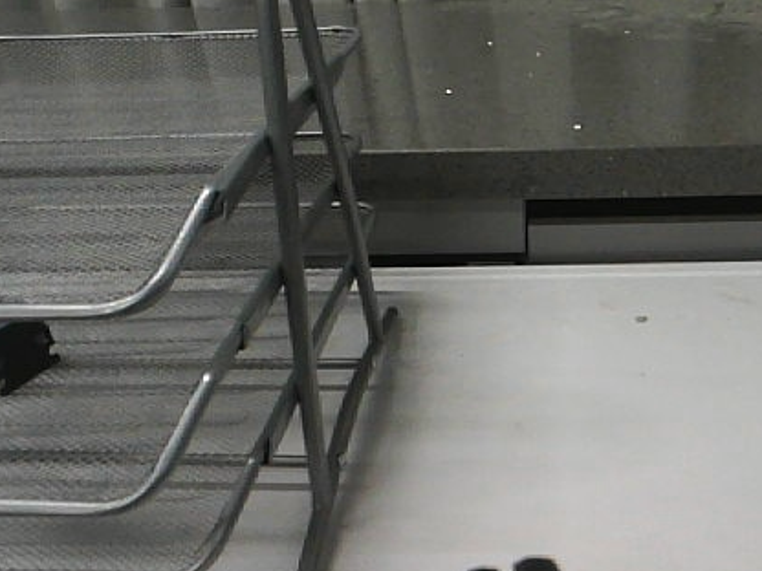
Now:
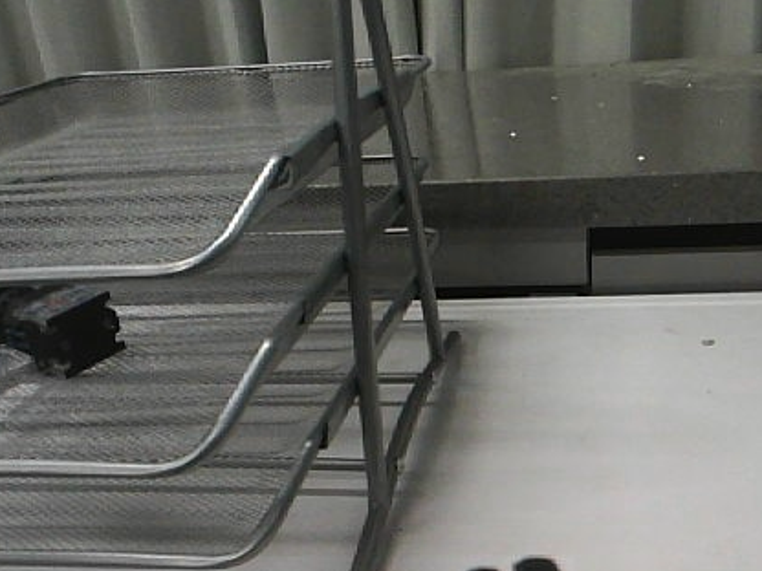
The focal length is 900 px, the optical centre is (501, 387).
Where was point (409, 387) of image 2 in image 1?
[350, 373]
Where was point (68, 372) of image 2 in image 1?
[3, 389]
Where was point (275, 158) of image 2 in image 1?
[207, 188]
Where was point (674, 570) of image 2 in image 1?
[605, 565]
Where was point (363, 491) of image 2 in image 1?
[306, 486]
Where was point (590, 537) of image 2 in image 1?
[527, 531]
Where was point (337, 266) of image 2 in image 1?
[273, 281]
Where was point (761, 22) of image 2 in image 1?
out of view
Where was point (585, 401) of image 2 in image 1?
[522, 384]
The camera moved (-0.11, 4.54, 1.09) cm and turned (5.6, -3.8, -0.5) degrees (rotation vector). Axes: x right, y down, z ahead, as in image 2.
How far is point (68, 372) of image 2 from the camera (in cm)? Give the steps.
Match in image 1: (3, 389)
Lens distortion: small
Corrected for the turn = (3, 389) rotated by (-5.6, 3.8, 0.5) degrees = (76, 472)
Disparity in y = 472 - 372 = 100 px
Pixels from centre = 472 - 387 = 85 px
Depth = (focal length * move down - pixels from centre * move ahead) / disparity = (900 * 4.54 - 85 * 1.09) / 100 = (4086 - 92.65) / 100 = 3993.35 / 100 = 39.9 cm
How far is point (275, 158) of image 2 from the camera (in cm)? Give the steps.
Match in image 1: (207, 188)
Lens distortion: small
Corrected for the turn = (207, 188) rotated by (-5.6, 3.8, 0.5) degrees = (277, 279)
Disparity in y = 279 - 158 = 121 px
Pixels from centre = 279 - 387 = -108 px
Depth = (focal length * move down - pixels from centre * move ahead) / disparity = (900 * 4.54 - (-108) * 1.09) / 121 = (4086 - (-117.72)) / 121 = 4203.72 / 121 = 34.7 cm
